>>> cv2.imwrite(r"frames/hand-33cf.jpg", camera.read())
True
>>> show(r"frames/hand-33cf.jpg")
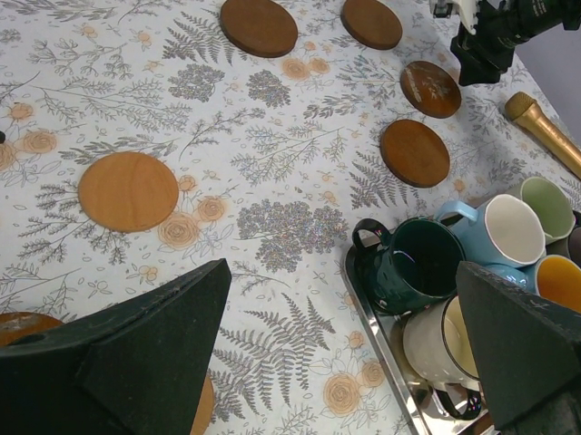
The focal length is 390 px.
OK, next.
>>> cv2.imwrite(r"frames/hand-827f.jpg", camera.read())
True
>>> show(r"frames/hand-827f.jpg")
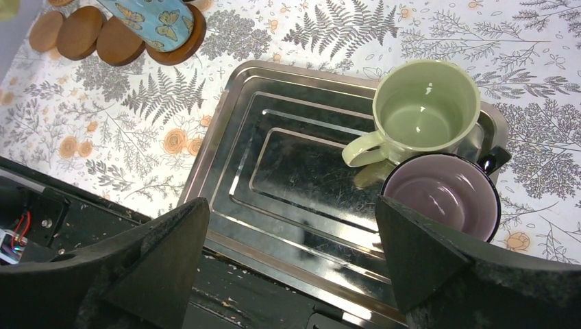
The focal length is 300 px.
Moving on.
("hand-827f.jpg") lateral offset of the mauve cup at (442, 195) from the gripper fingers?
6.2 inches to the right.
